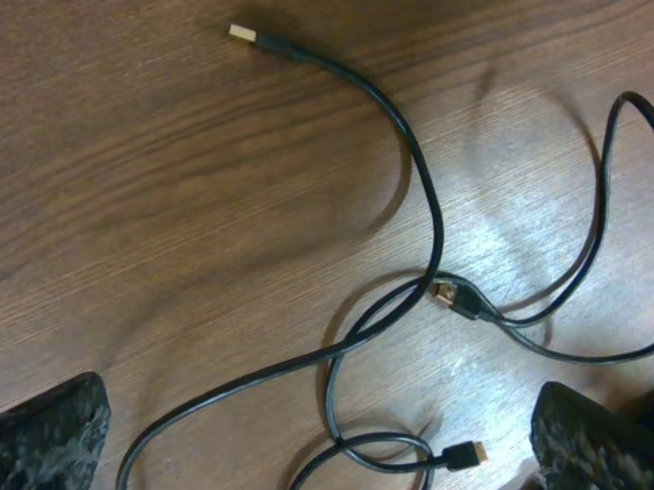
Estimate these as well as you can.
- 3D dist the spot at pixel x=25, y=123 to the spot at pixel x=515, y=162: 27.3 centimeters
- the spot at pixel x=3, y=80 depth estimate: 19.1 centimeters
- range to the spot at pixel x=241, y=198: 23.3 centimeters
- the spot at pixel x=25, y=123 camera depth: 19.6 centimeters
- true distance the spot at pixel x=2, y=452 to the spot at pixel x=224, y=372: 19.1 centimeters
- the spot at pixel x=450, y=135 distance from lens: 26.6 centimeters
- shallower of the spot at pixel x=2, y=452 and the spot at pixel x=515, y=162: the spot at pixel x=2, y=452
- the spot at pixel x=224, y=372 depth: 24.9 centimeters
